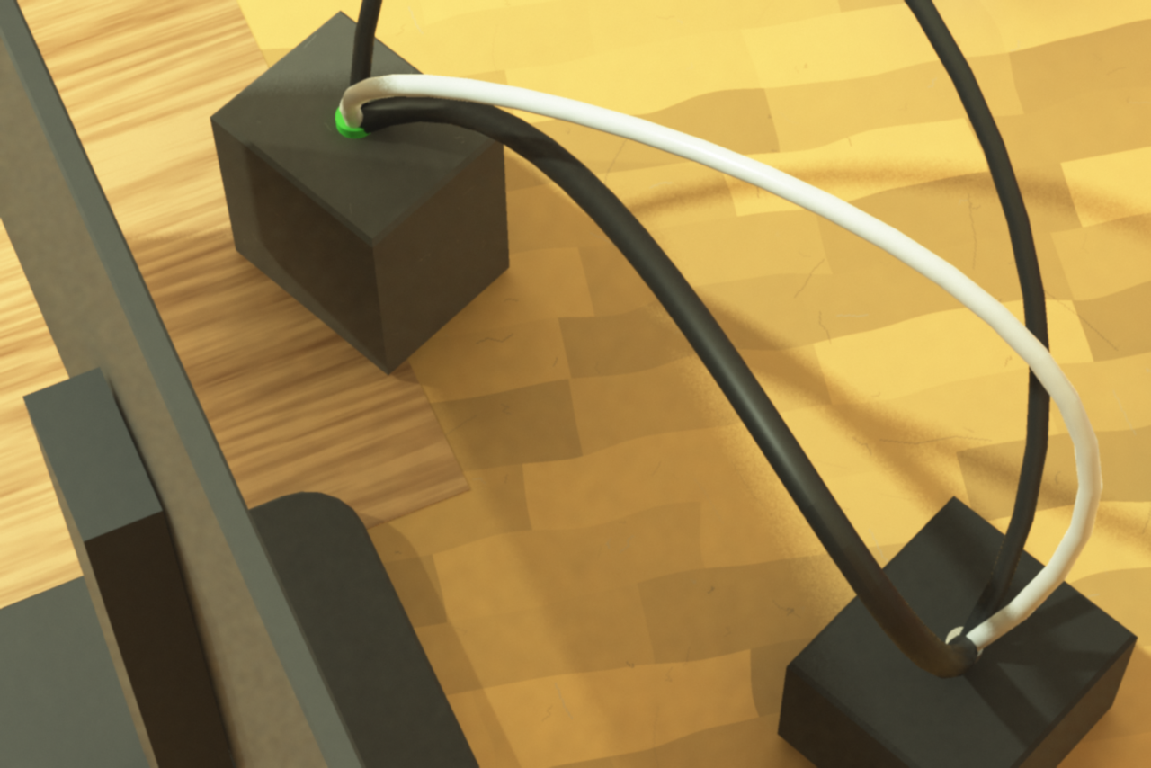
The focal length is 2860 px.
The depth of the point at <745, 559> is 115.5 cm.
The depth of the point at <1146, 554> is 115.5 cm.
The depth of the point at <251, 495> is 117.1 cm.
